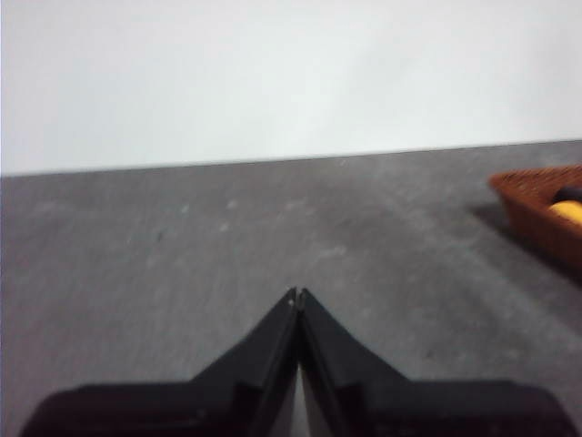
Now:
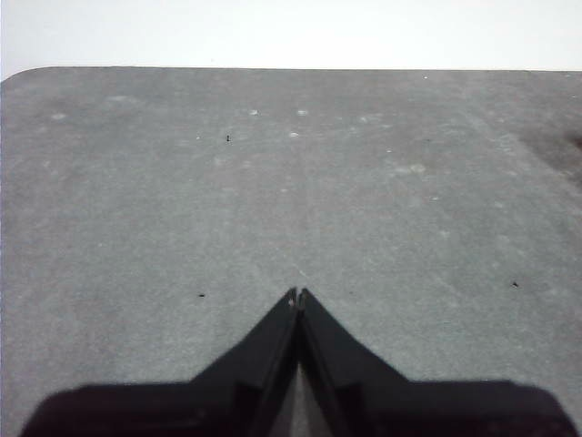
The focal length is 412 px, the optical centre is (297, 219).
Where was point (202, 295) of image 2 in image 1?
hidden
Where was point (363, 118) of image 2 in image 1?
[288, 206]
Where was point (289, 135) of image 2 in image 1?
[220, 228]
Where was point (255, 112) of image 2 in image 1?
[185, 209]
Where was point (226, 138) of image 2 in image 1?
[158, 238]
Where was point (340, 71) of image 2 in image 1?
[266, 162]
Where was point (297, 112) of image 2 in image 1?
[226, 205]
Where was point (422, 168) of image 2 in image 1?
[344, 250]
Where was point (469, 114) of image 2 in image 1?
[382, 194]
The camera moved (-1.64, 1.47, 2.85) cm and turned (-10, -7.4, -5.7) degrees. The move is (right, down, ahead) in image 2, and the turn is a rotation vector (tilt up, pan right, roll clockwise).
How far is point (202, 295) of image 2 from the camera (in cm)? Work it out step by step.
In image 1: hidden, so can't triangulate
Depth by eye ~ 27.5 cm
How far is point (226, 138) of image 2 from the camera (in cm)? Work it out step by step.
In image 1: (158, 238)
Lens distortion: small
Without the rotation = (158, 238) rotated by (10, 7.4, 5.7) degrees = (216, 155)
Disparity in y = 155 - 138 = 17 px
Pixels from centre = 155 - 219 = -64 px
Depth = (focal length * move down - pixels from centre * move ahead) / disparity = (412 * 1.47 - (-64) * 2.85) / 17 = (605.64 - (-182.4)) / 17 = 788.04 / 17 = 46.4 cm
